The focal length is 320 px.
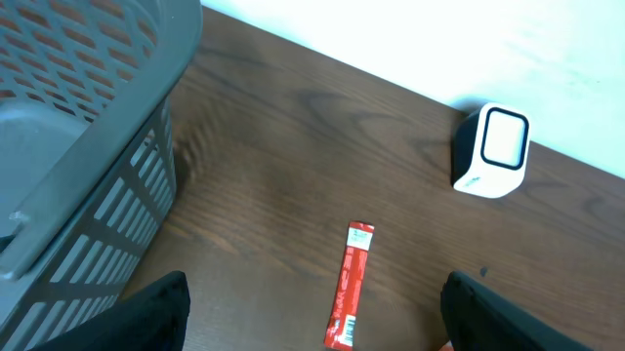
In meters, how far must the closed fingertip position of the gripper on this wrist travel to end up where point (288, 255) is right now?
0.316

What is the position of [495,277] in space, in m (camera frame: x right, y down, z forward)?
(0.263, 0.149, 0.460)

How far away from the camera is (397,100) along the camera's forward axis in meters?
0.536

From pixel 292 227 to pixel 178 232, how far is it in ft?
0.459

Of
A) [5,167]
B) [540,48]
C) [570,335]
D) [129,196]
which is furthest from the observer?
[570,335]

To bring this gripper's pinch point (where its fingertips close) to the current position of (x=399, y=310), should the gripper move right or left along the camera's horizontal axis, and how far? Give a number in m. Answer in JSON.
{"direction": "right", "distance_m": 0.110}

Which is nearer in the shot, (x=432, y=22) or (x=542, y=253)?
(x=432, y=22)

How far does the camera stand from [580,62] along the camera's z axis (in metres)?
0.427

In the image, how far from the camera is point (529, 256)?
487 millimetres

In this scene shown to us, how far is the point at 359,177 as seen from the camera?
1.529ft

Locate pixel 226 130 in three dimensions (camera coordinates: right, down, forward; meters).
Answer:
(-0.125, -0.064, 0.443)

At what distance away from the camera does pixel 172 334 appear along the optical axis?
85mm

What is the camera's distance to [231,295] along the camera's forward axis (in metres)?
0.370

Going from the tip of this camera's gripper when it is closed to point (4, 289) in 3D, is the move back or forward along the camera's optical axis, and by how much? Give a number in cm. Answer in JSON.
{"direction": "forward", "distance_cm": 2.2}

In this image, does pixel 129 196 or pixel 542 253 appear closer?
pixel 129 196

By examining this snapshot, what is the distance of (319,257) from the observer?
1.346 ft

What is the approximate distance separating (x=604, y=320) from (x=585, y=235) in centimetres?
13.0

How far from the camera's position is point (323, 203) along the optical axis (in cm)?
43.9

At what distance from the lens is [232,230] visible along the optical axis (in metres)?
0.397

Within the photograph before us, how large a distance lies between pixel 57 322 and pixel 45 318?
0.081 feet

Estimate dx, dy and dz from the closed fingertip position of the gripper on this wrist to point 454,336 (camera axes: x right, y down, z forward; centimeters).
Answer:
(4.0, 1.1, -0.8)

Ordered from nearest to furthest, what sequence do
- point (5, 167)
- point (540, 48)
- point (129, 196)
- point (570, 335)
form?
point (129, 196), point (5, 167), point (540, 48), point (570, 335)

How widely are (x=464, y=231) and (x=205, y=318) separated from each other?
37.6 centimetres

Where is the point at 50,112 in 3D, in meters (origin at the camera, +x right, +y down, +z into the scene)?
(-0.305, -0.073, 0.360)

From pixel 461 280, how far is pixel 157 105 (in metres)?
0.137

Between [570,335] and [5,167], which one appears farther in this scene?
[570,335]

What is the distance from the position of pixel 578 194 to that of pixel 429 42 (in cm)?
38.9
